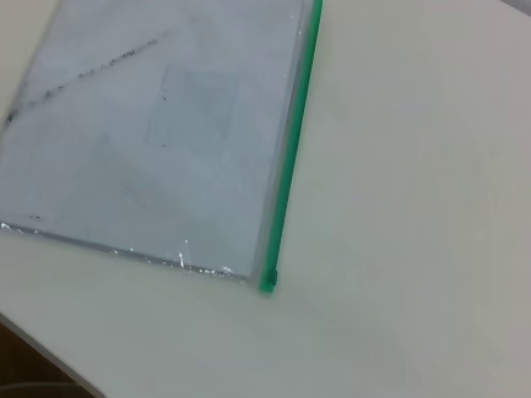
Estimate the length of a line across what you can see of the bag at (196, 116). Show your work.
True size ≈ 23.5 cm
Opposite edges: (24, 75), (298, 141)
Size in the image = sqrt((298 - 24)^2 + (141 - 75)^2) = 282 px
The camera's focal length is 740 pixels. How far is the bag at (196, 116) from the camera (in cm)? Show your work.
Distance = focal length * true size / size in the image = 740 * 23.5 / 282 = 61.7 cm
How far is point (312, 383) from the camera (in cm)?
50.5
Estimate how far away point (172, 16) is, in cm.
68.0
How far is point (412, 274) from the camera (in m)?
0.558
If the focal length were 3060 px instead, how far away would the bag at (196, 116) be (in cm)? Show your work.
Distance = focal length * true size / size in the image = 3060 * 23.5 / 282 = 255.0 cm
